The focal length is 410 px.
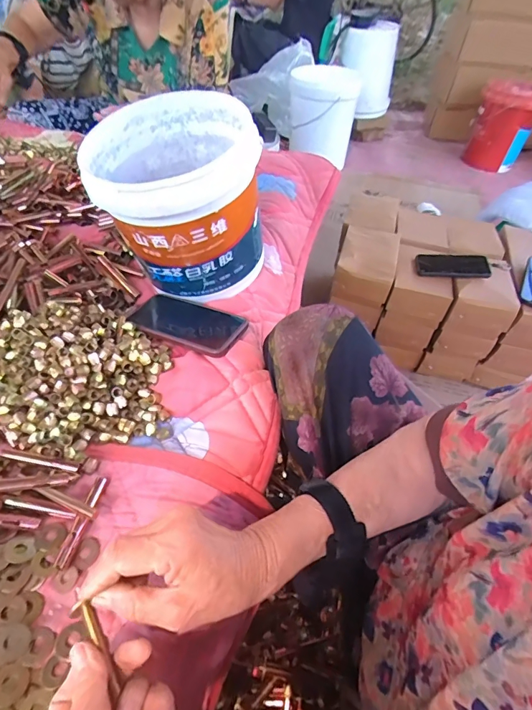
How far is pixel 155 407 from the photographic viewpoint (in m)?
0.465

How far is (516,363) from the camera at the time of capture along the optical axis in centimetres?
106.2

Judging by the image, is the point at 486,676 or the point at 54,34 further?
the point at 54,34

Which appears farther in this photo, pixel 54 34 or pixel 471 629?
pixel 54 34

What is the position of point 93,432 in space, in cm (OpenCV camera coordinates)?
(-18.3, 8.3, 43.1)

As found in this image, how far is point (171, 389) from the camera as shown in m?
0.478

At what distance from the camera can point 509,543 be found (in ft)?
0.901

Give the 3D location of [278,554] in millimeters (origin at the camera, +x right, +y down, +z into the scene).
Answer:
(9, 147, 299)

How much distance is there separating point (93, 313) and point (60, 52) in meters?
1.890

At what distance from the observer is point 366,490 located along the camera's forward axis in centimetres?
33.4

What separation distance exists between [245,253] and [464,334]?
706 millimetres

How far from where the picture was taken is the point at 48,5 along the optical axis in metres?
1.064

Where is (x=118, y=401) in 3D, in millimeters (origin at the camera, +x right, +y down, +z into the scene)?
(-166, 52, 456)

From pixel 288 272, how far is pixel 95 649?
1.924 ft

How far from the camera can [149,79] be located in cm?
118.5

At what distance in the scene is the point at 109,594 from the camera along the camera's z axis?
0.272 m

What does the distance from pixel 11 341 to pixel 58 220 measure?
327 mm

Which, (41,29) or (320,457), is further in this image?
(41,29)

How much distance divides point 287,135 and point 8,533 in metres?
2.567

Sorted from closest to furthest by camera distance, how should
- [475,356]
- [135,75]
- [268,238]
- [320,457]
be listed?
1. [320,457]
2. [268,238]
3. [475,356]
4. [135,75]

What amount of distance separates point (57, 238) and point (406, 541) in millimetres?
695

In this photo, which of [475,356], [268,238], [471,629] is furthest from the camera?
[475,356]

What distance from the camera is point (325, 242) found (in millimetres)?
1524
